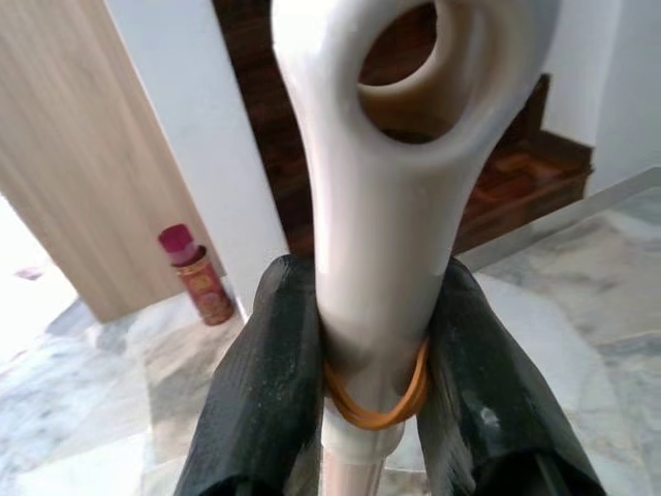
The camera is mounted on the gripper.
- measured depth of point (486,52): 6 centimeters.
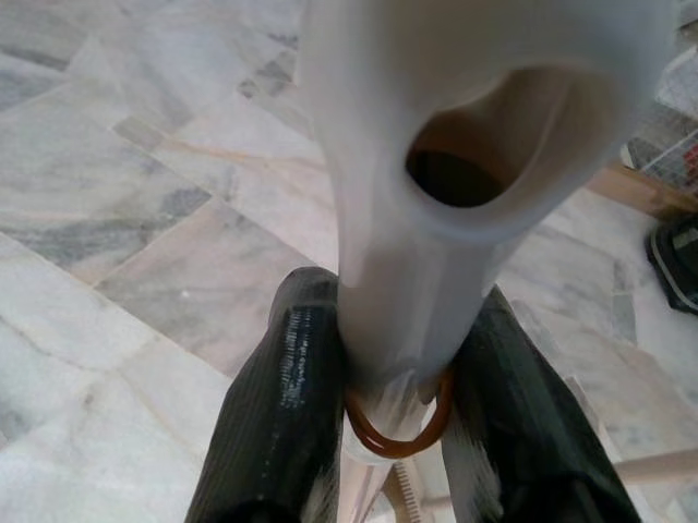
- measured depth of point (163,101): 103 centimeters.
